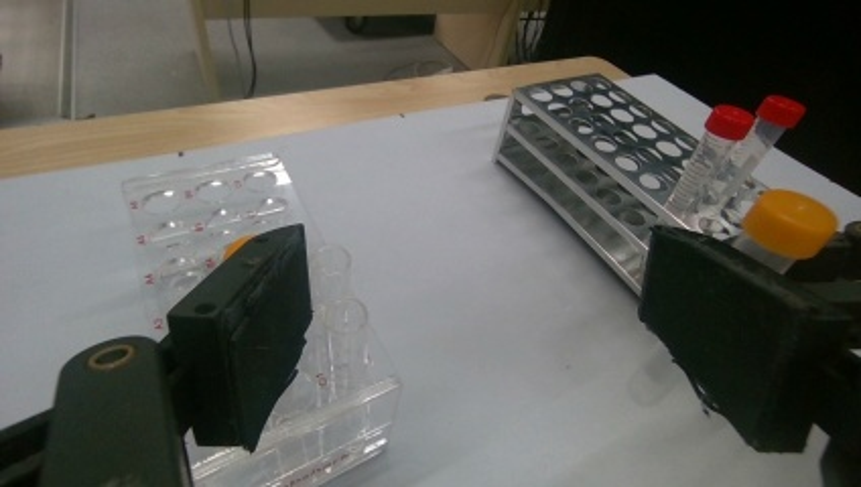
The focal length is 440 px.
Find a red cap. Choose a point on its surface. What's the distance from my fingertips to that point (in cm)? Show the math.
Where the fingertips would meet: pixel (467, 273), depth ≈ 11.4 cm
Red cap: pixel (730, 118), depth ≈ 23.1 cm
Forward = object depth - fingertip depth = 23.1 - 11.4 = 11.7 cm
Right of the fingertips ≈ 14.9 cm
Down from the fingertips ≈ -7.4 cm
Distance = √(forward² + right² + down²) = √(11.7² + 14.9² + (-7.4)²) = 20.3 cm
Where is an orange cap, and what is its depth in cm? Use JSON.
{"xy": [790, 224], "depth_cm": 12.5}
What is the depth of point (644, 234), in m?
0.295
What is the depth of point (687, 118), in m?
0.528
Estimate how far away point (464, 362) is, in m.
0.260
